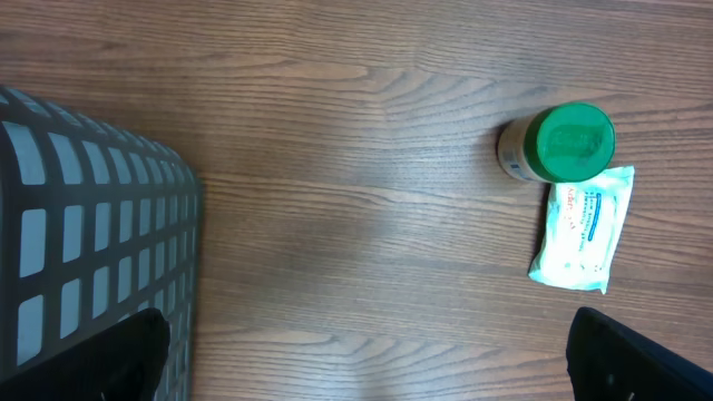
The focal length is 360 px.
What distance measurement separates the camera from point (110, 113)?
37.4 cm

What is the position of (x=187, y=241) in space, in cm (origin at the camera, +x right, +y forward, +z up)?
(-15.0, 31.8, -3.5)

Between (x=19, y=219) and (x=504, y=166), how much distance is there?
0.366m

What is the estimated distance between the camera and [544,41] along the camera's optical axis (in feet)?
1.211

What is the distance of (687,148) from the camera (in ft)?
1.238

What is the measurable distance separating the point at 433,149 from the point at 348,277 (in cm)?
16.3

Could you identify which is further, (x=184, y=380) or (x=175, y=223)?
(x=184, y=380)

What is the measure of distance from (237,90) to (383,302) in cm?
27.0

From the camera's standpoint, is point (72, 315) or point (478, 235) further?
point (478, 235)

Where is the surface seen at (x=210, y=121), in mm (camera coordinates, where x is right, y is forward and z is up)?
(-154, 375, 82)

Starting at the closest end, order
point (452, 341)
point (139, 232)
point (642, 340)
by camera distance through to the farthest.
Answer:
point (642, 340) < point (139, 232) < point (452, 341)

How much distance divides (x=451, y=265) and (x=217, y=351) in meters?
0.271

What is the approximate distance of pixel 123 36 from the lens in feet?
1.209

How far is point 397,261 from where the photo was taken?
0.387m

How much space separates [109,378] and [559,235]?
0.385 metres

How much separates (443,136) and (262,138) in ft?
0.619

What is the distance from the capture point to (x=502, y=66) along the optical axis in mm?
371

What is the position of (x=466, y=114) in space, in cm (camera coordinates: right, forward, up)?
(11.2, 37.4, 9.0)

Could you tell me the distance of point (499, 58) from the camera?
370 millimetres

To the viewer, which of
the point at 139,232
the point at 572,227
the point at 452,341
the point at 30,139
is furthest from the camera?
the point at 452,341

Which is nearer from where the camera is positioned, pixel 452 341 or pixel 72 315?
pixel 72 315

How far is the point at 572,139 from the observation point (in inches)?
11.54

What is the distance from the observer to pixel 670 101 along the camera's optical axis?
0.374 metres
